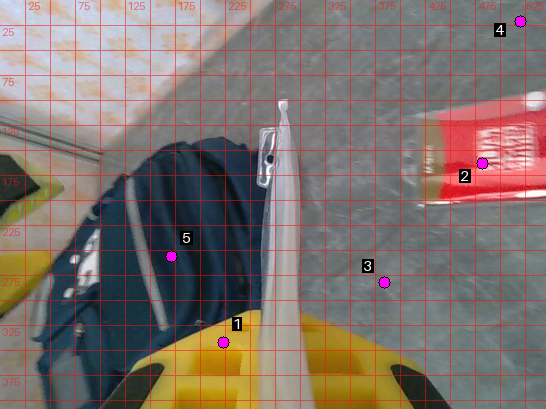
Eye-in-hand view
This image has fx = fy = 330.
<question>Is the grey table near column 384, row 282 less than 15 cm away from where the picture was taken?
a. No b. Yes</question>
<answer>a</answer>
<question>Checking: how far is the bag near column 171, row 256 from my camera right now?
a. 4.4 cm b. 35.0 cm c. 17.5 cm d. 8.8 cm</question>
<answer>b</answer>
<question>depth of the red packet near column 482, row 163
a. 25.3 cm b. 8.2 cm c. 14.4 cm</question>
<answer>a</answer>
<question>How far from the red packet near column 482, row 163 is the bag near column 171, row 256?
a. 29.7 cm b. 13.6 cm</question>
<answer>a</answer>
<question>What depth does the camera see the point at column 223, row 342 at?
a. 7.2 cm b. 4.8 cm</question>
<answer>a</answer>
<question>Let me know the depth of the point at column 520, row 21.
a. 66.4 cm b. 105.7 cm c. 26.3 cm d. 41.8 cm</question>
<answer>c</answer>
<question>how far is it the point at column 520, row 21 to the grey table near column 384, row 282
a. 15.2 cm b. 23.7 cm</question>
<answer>b</answer>
